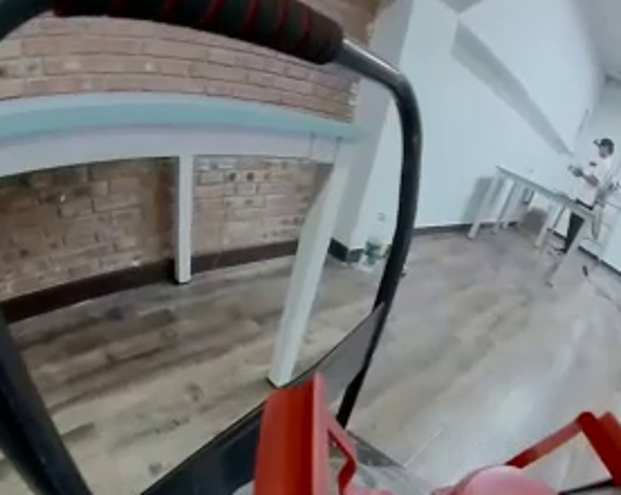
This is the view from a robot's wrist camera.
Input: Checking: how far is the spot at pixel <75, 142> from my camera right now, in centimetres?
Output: 36.9
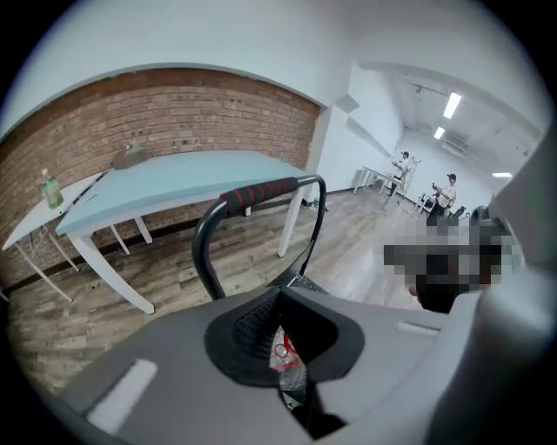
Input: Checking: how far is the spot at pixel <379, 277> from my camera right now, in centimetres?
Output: 107.1
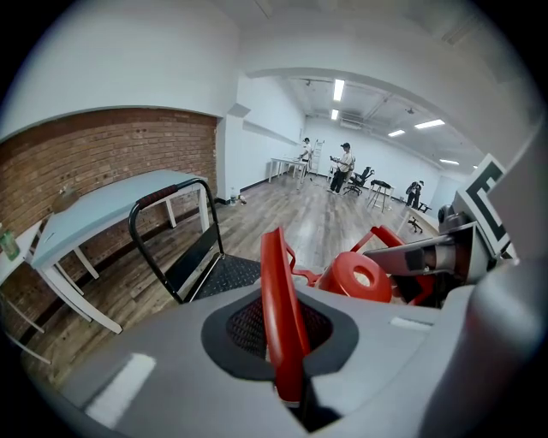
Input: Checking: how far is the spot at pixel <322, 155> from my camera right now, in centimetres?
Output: 579.2
